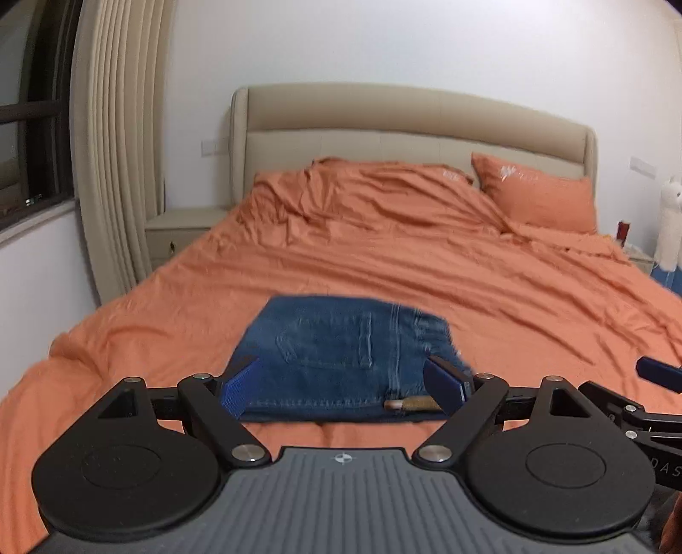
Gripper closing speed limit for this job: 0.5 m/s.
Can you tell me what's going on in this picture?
A gripper is facing a bed with orange bedding, where a folded piece of blue denim lies in the middle.
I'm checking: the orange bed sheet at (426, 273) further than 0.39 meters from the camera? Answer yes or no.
yes
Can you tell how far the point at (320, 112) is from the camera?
Estimated at 1.27 meters.
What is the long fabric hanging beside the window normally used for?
A curtain is normally used to block light and give privacy at a window.
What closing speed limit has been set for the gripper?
The gripper's closing speed limit is 0.5 m/s.
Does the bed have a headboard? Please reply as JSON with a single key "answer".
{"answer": "yes"}
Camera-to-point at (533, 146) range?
I'd say 1.26 meters.
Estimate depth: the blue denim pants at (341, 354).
It's about 0.42 meters away.
